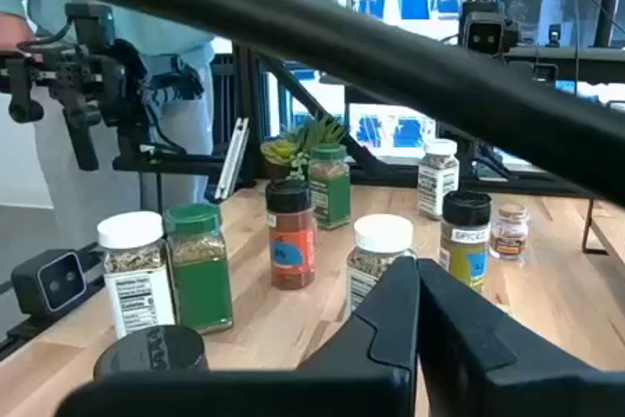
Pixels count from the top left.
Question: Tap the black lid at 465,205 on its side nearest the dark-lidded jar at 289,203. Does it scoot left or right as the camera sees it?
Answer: right

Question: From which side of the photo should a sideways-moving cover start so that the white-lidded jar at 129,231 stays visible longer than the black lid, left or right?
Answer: right

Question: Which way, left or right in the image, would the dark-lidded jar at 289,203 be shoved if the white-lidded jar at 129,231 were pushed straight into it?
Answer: right

